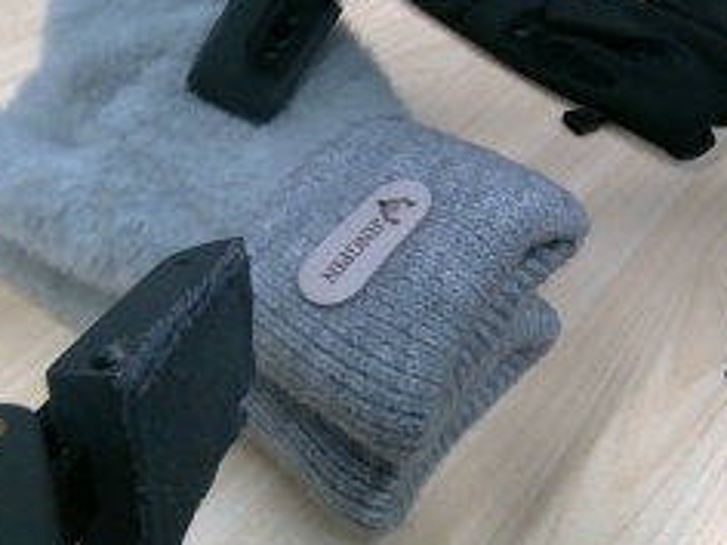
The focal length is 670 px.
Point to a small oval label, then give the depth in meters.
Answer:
(361, 238), 0.146 meters

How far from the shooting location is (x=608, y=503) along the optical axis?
0.575 ft

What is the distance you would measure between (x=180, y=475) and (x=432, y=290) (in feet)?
0.224

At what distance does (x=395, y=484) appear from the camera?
0.158 m

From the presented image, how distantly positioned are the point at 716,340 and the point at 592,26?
7.11 inches

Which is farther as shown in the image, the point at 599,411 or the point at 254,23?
the point at 599,411

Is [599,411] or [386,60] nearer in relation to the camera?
[599,411]

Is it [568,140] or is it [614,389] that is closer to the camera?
[614,389]

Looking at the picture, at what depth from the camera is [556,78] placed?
0.982 ft

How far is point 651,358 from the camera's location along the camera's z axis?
0.204 m

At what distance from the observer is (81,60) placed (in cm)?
18.6

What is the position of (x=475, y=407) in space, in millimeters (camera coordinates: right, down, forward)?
(32, 37, 185)

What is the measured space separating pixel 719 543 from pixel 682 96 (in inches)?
7.50

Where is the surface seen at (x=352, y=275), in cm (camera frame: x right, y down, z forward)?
(-0.2, 0.0, 14.3)

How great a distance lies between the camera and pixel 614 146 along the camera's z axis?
0.275 metres

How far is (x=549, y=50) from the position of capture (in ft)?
1.022

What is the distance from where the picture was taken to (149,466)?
7.1cm

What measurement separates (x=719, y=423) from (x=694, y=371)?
0.060ft
